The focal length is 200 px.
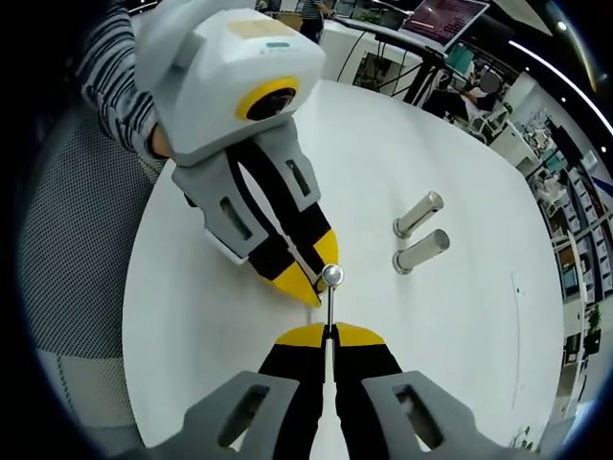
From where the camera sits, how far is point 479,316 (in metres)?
0.196

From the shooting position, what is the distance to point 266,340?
146 millimetres

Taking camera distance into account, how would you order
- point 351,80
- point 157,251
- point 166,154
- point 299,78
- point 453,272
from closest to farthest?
point 299,78 → point 166,154 → point 157,251 → point 453,272 → point 351,80

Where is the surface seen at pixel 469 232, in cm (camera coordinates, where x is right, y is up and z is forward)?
(23.8, 0.2, 25.5)

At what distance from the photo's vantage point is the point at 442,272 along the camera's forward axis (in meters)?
0.211

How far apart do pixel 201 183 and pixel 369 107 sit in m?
0.372

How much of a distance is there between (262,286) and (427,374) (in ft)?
0.641

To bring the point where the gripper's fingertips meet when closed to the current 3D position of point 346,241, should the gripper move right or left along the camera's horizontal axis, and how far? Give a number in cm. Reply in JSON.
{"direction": "right", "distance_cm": 2.4}

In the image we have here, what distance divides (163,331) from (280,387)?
0.497 ft

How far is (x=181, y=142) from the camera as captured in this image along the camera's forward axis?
0.204 ft

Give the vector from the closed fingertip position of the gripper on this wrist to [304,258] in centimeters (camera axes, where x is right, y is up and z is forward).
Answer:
(-1.4, 4.5, 1.8)

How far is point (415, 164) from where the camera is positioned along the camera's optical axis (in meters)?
0.287

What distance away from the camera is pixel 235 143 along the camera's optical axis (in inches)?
3.96

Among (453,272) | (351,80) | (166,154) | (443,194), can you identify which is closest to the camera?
(166,154)

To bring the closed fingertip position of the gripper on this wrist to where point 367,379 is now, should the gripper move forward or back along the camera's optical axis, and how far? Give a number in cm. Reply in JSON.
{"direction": "back", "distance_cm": 7.0}

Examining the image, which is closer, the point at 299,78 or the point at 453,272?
the point at 299,78

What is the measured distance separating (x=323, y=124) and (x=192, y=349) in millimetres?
327

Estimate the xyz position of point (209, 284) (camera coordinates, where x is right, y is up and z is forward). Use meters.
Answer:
(-0.095, -0.044, 0.155)

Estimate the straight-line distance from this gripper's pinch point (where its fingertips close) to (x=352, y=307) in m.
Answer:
0.056

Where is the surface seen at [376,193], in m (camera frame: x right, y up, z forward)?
(0.072, 0.050, 0.239)

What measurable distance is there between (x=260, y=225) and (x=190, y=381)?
0.500ft

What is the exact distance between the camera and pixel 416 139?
12.89 inches

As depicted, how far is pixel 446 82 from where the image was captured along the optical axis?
1.351m

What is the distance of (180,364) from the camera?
0.383 ft

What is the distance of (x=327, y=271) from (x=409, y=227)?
130 millimetres

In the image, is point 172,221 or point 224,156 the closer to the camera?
point 224,156
